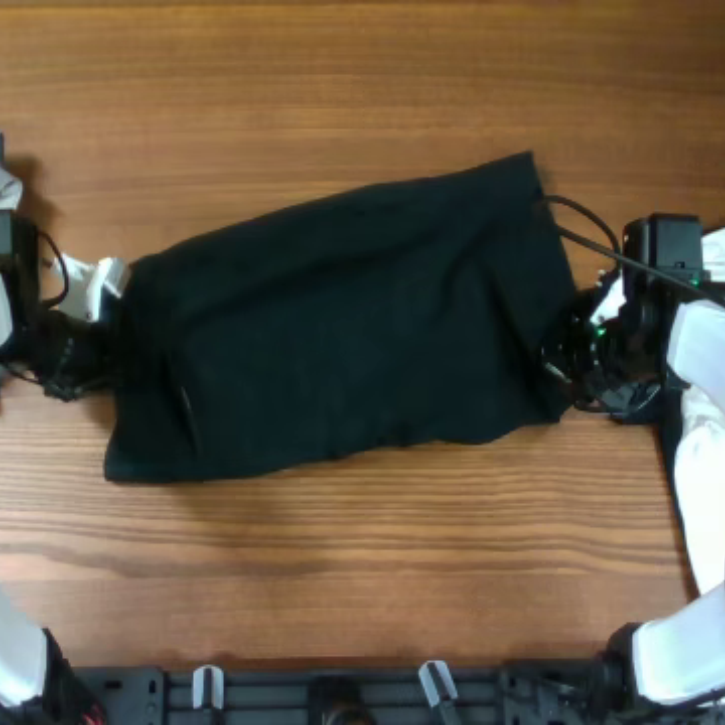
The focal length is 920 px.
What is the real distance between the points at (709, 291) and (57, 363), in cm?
53.0
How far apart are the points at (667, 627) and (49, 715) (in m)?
0.45
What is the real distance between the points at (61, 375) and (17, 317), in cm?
12.1
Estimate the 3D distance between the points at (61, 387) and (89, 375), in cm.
3.9
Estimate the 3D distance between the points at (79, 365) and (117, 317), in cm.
5.5
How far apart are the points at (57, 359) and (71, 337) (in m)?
0.02
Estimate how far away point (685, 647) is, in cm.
61.2
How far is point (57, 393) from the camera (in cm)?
85.7
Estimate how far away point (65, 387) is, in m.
0.85
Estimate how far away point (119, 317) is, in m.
0.83
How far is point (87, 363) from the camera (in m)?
0.82
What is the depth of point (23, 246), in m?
0.79
